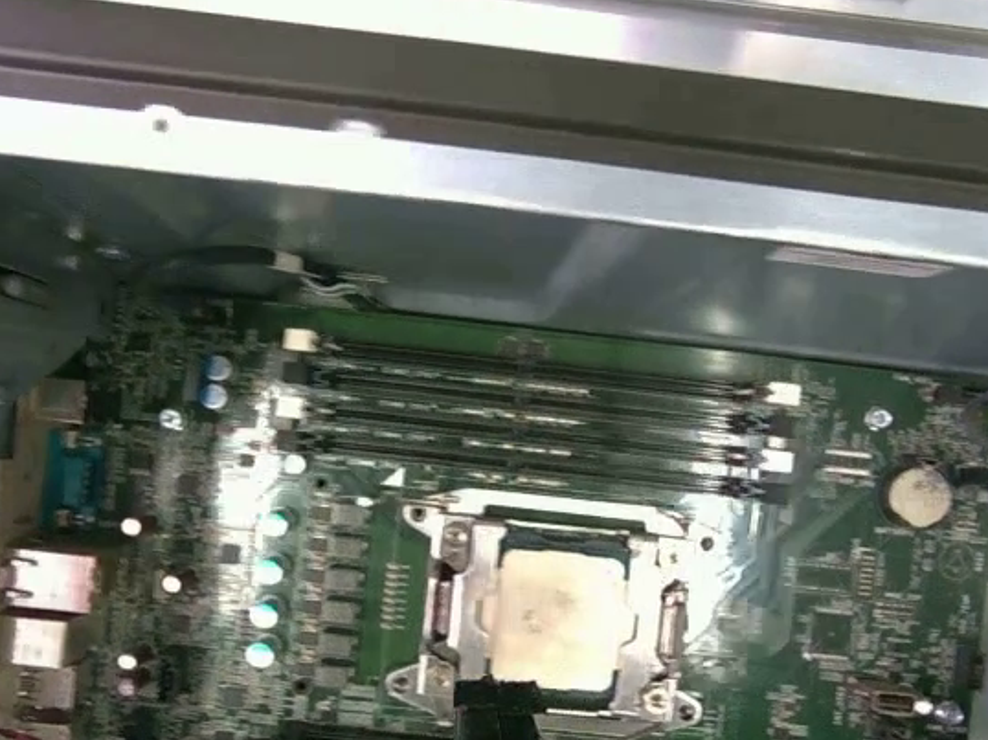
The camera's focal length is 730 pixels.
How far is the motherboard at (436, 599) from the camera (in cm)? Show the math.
True span ≈ 30.7 cm
Opposite edges: (10, 568), (977, 640)
Apparent span = √((977 − 10)² + (640 − 568)²) = 970 px
Depth = focal length × true span / apparent span = 730 × 30.7 / 970 = 23.1 cm
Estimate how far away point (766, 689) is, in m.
0.240
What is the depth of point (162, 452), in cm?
23.7
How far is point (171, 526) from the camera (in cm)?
23.7
